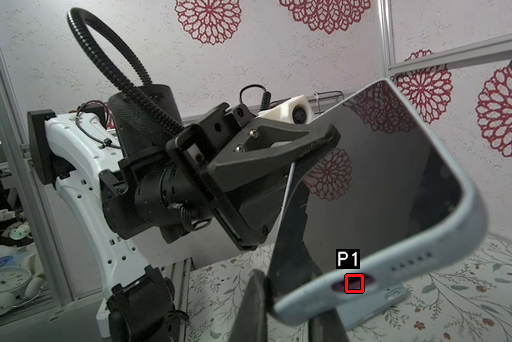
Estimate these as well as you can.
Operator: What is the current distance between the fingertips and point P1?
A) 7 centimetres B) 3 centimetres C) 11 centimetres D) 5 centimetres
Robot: B
